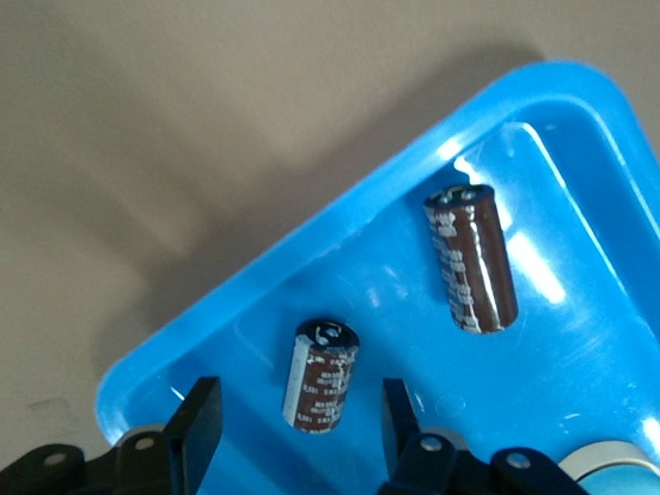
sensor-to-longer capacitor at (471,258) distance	8 in.
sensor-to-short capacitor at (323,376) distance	8 in.
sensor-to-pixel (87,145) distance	8 in.
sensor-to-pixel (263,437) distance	10 in.
